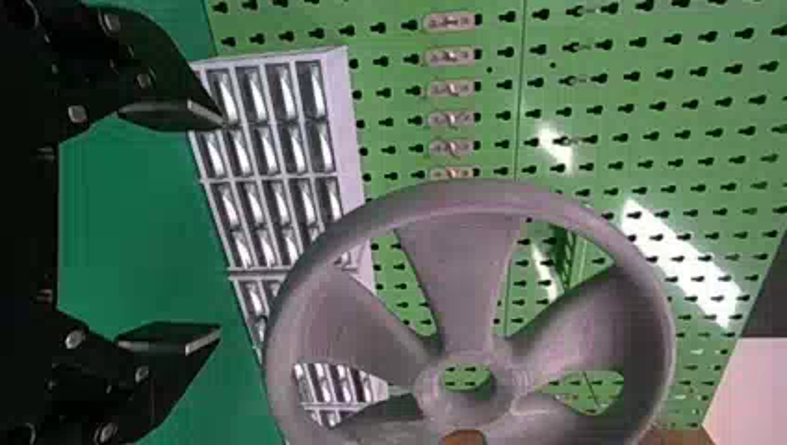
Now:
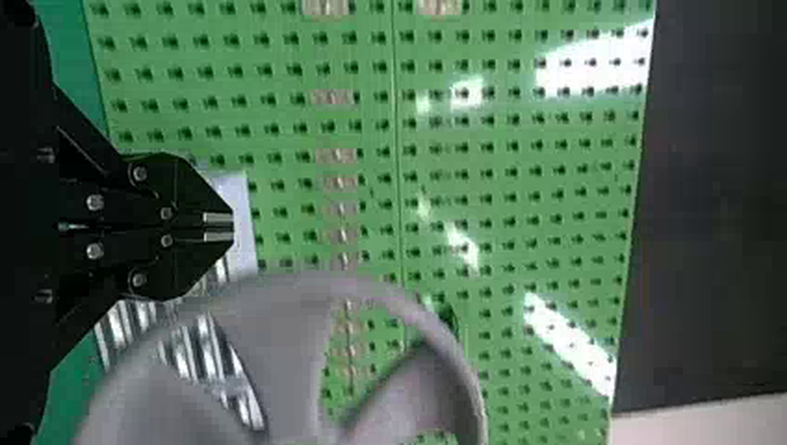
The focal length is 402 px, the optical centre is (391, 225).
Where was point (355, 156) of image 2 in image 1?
[472, 24]
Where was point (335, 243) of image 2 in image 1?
[442, 127]
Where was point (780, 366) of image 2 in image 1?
out of view
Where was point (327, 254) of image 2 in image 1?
[433, 139]
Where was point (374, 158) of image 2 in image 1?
[494, 25]
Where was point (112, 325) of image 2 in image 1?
[226, 206]
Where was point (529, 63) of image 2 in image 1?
out of view
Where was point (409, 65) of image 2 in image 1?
out of view
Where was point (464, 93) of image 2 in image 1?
out of view
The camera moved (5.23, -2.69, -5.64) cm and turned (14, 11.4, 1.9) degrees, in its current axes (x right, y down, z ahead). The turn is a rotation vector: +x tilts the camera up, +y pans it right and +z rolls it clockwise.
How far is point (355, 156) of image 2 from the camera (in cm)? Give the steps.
Match in image 1: (472, 24)
Lens distortion: small
Corrected for the turn = (472, 24) rotated by (-14, -11.4, -1.9) degrees = (383, 137)
Disparity in x = 383 - 355 = 28 px
Pixels from centre = 383 - 391 = -8 px
Depth = (focal length · move right - pixels from centre · move ahead) / disparity = (402 · 5.23 - (-8) · (-5.64)) / 28 = (2102.46 - 45.12) / 28 = 2057.34 / 28 = 73.5 cm
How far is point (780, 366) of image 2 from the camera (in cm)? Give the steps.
Match in image 1: out of view, so can't triangulate
Depth ≈ 107.6 cm
